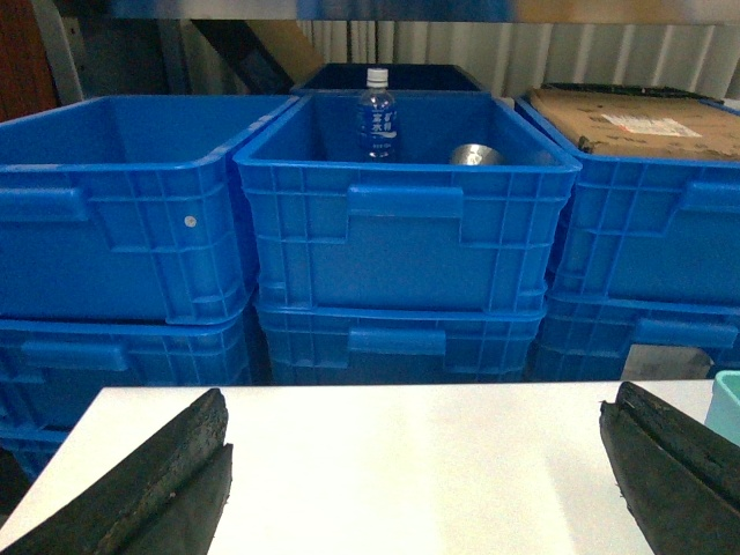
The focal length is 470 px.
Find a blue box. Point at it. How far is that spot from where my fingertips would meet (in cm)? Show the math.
Where the fingertips would meet: pixel (422, 395), depth ≈ 10.0 cm
Blue box: pixel (420, 234), depth ≈ 44.5 cm
Forward = object depth - fingertip depth = 44.5 - 10.0 = 34.5 cm
Right of the fingertips ≈ 2.8 cm
Down from the fingertips ≈ -7.5 cm
Straight-line distance = sqrt(forward^2 + right^2 + down^2) = sqrt(34.5^2 + 2.8^2 + (-7.5)^2) = 35.4 cm
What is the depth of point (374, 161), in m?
0.742
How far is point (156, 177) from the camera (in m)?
0.384
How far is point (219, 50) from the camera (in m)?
1.132
